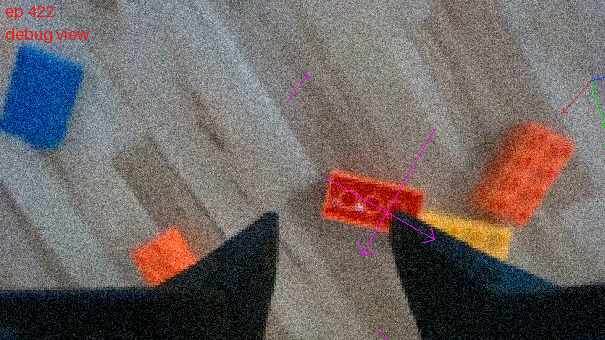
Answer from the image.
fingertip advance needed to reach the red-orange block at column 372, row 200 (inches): 4
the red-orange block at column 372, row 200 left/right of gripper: right
